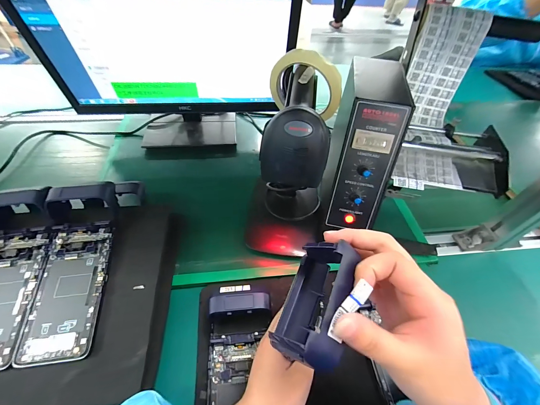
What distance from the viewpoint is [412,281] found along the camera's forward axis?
0.488 ft

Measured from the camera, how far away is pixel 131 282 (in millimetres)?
330

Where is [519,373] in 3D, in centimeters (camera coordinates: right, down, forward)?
(20.1, 13.8, 20.2)

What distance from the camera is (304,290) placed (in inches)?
8.16

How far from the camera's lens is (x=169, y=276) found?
0.37 metres

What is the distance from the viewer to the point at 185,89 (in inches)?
19.93

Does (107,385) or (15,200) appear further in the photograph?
(15,200)

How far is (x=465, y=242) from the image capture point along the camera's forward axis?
458 mm

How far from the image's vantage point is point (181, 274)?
384mm

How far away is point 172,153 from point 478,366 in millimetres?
632

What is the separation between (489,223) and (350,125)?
33.9 cm

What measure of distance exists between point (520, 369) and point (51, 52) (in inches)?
28.40

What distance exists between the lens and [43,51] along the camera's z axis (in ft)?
1.37

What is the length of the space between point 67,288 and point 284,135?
0.33m

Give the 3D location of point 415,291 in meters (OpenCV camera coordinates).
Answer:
(0.086, 0.052, 0.147)

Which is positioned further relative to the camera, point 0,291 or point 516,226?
point 516,226

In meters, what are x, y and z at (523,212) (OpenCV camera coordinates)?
(0.391, 0.015, 0.388)

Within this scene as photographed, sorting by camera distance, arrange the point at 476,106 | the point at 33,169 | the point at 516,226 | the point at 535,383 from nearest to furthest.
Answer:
1. the point at 535,383
2. the point at 516,226
3. the point at 33,169
4. the point at 476,106

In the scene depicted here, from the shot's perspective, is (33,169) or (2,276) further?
(33,169)

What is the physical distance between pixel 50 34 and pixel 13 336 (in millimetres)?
441

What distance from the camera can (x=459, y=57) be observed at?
0.35 metres

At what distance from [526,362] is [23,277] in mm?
537

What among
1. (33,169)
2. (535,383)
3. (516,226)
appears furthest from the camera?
(33,169)
